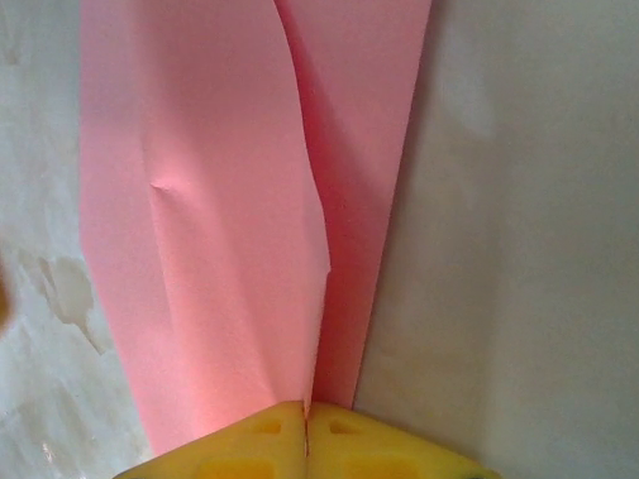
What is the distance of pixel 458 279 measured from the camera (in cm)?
6.9

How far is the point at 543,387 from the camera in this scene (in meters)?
0.065

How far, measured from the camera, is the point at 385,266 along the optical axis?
0.077 meters

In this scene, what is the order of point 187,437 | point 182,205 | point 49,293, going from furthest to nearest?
point 49,293
point 187,437
point 182,205

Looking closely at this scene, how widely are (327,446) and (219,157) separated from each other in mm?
53

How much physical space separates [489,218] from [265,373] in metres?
0.052

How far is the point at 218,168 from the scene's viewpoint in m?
0.091

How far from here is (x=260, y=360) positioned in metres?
0.095

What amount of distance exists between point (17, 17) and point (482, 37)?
146 mm

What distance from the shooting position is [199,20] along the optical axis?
0.289 feet

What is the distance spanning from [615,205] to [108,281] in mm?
122

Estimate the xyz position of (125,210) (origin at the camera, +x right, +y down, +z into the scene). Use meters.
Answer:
(-0.048, -0.007, 0.121)

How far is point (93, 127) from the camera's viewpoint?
4.92 inches

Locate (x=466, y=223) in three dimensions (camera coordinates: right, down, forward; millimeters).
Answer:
(20, -2, 67)

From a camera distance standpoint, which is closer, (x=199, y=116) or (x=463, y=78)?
(x=463, y=78)

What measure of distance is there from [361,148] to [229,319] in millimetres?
45

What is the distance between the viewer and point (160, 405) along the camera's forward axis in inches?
5.07

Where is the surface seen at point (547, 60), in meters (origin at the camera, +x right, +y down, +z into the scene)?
(0.026, -0.020, 0.057)

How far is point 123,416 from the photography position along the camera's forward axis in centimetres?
15.1

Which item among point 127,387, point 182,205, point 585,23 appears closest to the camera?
point 585,23

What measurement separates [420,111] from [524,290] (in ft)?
0.089

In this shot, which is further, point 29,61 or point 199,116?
point 29,61

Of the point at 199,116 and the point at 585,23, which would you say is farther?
the point at 199,116
